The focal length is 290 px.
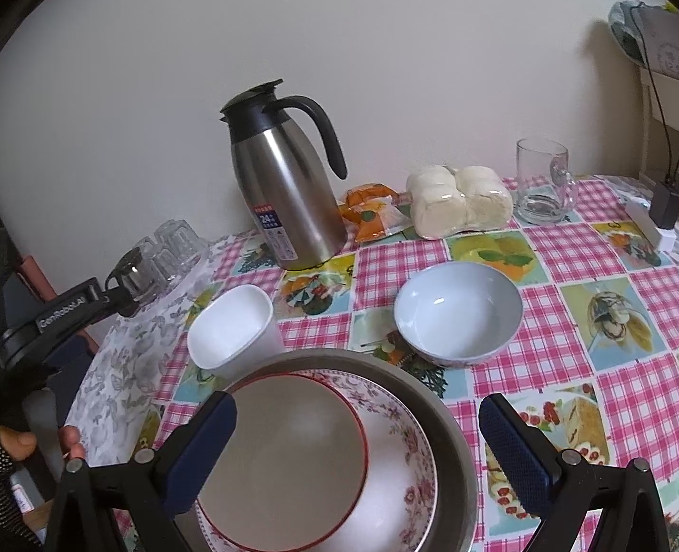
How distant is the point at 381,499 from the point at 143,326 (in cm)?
55.3

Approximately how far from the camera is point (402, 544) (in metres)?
0.115

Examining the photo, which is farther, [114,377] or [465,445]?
[114,377]

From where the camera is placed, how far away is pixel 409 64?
1.341ft

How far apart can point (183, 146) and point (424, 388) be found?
655mm

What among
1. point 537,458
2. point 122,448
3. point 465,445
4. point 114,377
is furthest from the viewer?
point 114,377

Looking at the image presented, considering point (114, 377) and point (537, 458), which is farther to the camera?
point (114, 377)

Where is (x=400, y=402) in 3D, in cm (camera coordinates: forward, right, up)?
(18.2, 4.1, -8.5)

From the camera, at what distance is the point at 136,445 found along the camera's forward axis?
276mm

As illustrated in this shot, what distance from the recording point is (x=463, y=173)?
1.259 feet

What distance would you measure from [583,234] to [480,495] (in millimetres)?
371

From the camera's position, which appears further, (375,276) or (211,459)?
(375,276)

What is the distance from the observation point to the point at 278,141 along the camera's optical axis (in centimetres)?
34.9

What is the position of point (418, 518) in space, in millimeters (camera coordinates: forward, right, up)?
(126, 46, -144)

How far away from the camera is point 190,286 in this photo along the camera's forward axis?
53.9 cm

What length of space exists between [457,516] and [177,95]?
0.759 m

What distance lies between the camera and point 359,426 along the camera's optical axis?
0.140 m

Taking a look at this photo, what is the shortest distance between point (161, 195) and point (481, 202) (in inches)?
27.37

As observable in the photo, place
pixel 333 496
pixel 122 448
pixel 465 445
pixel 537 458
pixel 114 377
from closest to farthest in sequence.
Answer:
pixel 537 458 < pixel 333 496 < pixel 465 445 < pixel 122 448 < pixel 114 377

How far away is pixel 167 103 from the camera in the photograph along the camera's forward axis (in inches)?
18.67

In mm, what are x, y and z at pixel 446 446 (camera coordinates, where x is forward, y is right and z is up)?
(150, 66, -105)

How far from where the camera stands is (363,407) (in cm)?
20.6

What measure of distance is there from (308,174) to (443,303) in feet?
0.801
